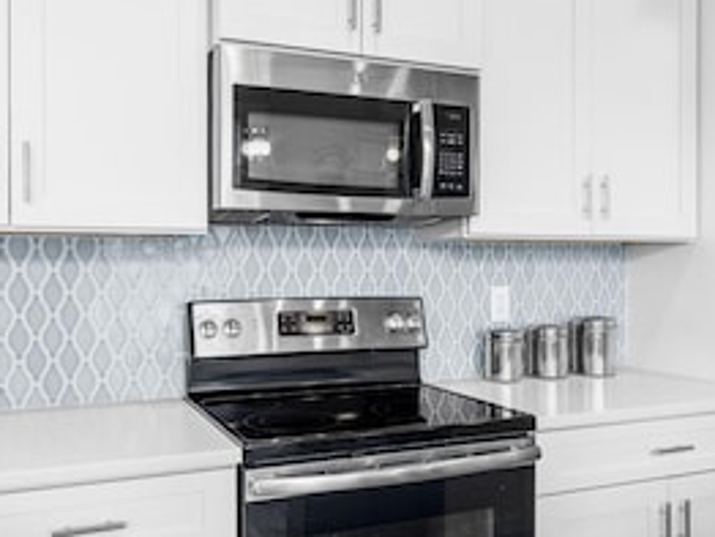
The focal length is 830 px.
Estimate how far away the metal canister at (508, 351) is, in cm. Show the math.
Endpoints: (506, 326), (506, 382)
Physical span ≈ 18.6 cm
Span in pixels = 382 - 326 = 56 px
Depth = focal length × physical span / span in pixels = 830 × 18.6 / 56 = 275.7 cm
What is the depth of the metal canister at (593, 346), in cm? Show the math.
Endpoints: (593, 315), (593, 378)
Physical span ≈ 21.7 cm
Span in pixels = 378 - 315 = 63 px
Depth = focal length × physical span / span in pixels = 830 × 21.7 / 63 = 285.9 cm
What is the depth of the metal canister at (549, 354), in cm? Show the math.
Endpoints: (549, 323), (549, 379)
Physical span ≈ 19.0 cm
Span in pixels = 379 - 323 = 56 px
Depth = focal length × physical span / span in pixels = 830 × 19.0 / 56 = 281.6 cm
